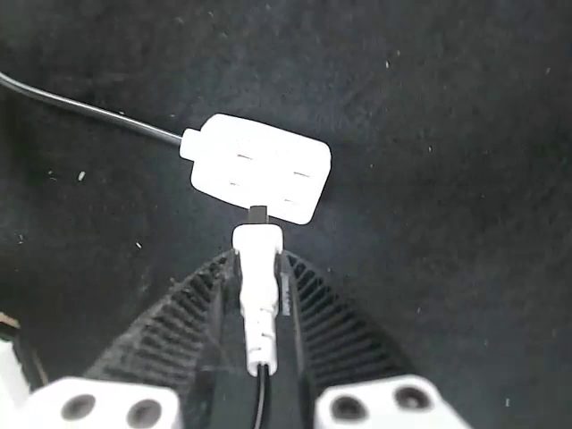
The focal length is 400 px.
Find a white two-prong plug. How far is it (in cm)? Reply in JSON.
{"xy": [257, 244], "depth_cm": 13.2}
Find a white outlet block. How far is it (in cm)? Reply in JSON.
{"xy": [260, 174], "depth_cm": 15.1}
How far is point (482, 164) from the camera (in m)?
0.164
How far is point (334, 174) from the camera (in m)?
0.169
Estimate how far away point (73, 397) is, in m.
0.075
